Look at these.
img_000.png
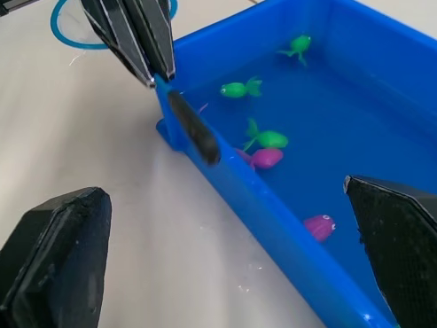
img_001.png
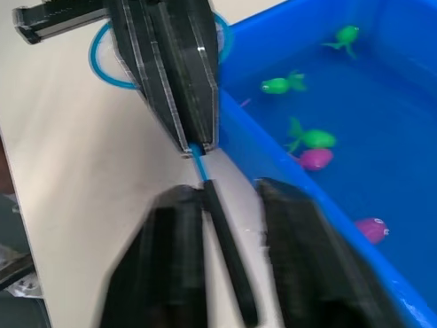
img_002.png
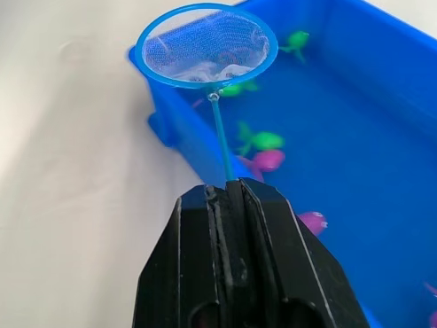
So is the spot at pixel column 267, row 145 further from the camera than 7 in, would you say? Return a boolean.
True
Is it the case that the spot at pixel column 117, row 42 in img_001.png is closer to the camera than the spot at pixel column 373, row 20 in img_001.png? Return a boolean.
True
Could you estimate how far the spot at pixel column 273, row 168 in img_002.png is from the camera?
9.9 in.
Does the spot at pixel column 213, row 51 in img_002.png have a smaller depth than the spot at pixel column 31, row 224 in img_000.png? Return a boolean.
False
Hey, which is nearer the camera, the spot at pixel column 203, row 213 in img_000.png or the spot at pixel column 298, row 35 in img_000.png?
The spot at pixel column 203, row 213 in img_000.png.
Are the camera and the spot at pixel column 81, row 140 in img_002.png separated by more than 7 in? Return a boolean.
True
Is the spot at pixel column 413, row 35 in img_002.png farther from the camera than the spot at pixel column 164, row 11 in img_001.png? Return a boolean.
True
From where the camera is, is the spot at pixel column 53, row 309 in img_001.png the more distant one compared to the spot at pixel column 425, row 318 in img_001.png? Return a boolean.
True
